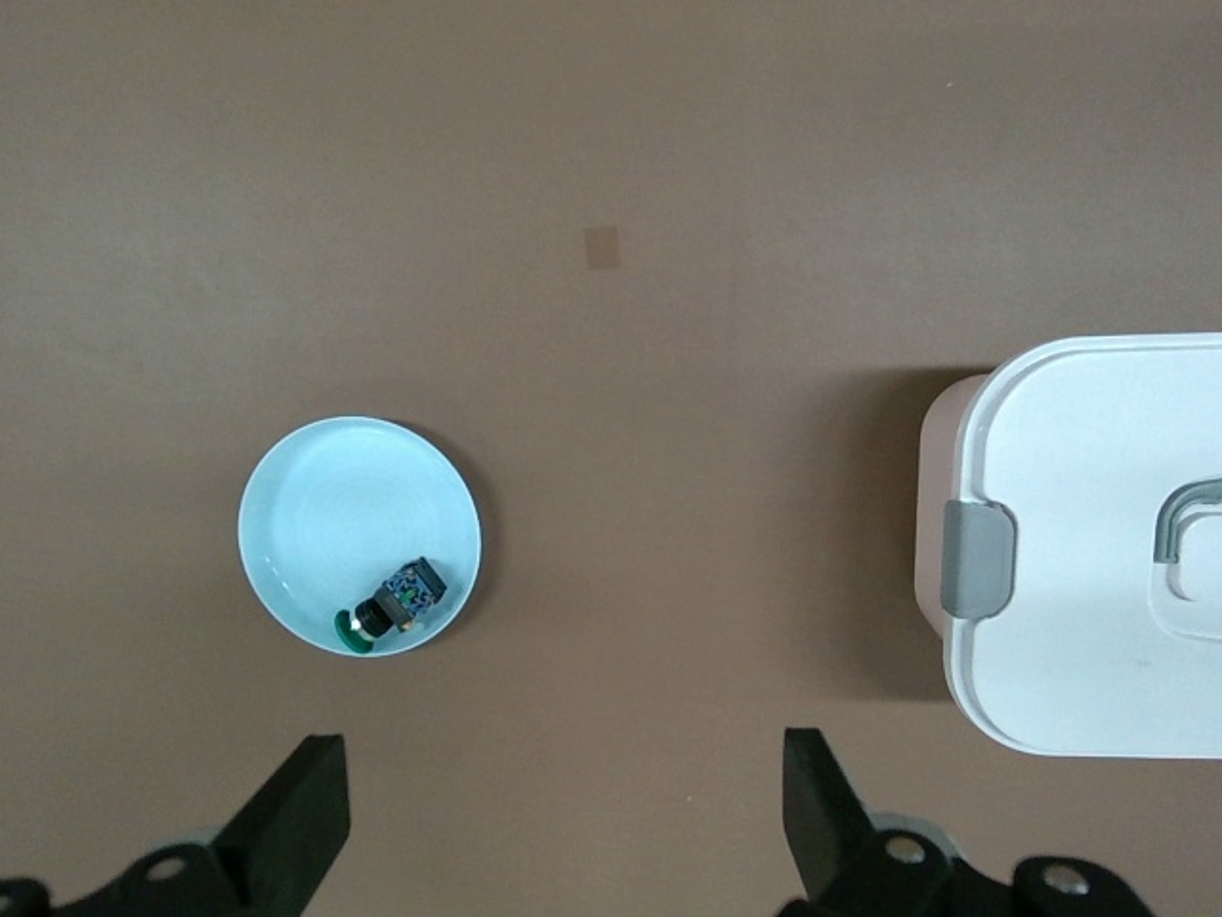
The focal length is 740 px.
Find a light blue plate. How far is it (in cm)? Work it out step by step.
Location: (354, 497)
Opposite edges: (239, 536), (480, 536)
Apparent span = 480 − 239 = 241 px
True span ≈ 18.5 cm
Depth = focal length × true span ÷ apparent span = 740 × 18.5 ÷ 241 = 56.8 cm
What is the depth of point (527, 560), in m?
0.57
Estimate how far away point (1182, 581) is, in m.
0.40
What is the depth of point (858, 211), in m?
0.52
